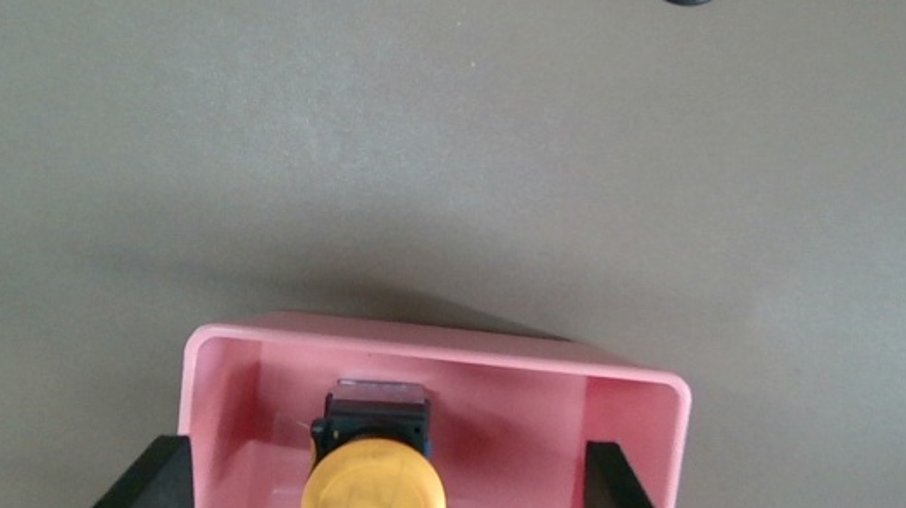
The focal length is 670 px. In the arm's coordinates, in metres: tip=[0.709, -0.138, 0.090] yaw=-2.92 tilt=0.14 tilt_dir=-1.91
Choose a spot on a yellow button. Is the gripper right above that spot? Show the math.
Yellow button: pixel (374, 496)
Spot straight below the gripper: (393, 432)
Offset right in the picture ≈ -0.005 m
Offset up in the picture ≈ -0.014 m
Picture right, in the arm's axes = (cos(yaw), sin(yaw)) = (cos(-2.92), sin(-2.92)) = (-0.976, -0.220)
Picture up, in the arm's axes = (-sin(yaw), cos(yaw)) = (0.220, -0.976)
Move = offset right * picture right + offset up * picture up = -0.005 * (-0.976, -0.220) + (-0.014) * (0.220, -0.976) = (0.002, 0.015) m
Target = tip + move = (0.709, -0.138) + (0.002, 0.015) = (0.711, -0.123) m
Distance to move = sqrt(0.002^2 + 0.015^2) = 0.015 m
Lined up (within 0.02 m)? 0.015 < 0.02, so yes
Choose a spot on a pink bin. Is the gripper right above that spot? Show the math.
Pink bin: pixel (521, 402)
Spot straight below the gripper: (393, 432)
Offset right in the picture ≈ 0.050 m
Offset up in the picture ≈ -0.013 m, after correcting for the viewing angle (in raw pixels, the point is above the landing spot)
Picture right, in the arm's axes = (cos(yaw), sin(yaw)) = (cos(-2.92), sin(-2.92)) = (-0.976, -0.220)
Picture up, in the arm's axes = (-sin(yaw), cos(yaw)) = (0.220, -0.976)
Move = offset right * picture right + offset up * picture up = 0.050 * (-0.976, -0.220) + (-0.013) * (0.220, -0.976) = (-0.052, 0.002) m
Target = tip + move = (0.709, -0.138) + (-0.052, 0.002) = (0.657, -0.136) m
Distance to move = sqrt((-0.052)^2 + 0.002^2) = 0.052 m
Lined up (within 0.02 m)? 0.052 >= 0.02, so no
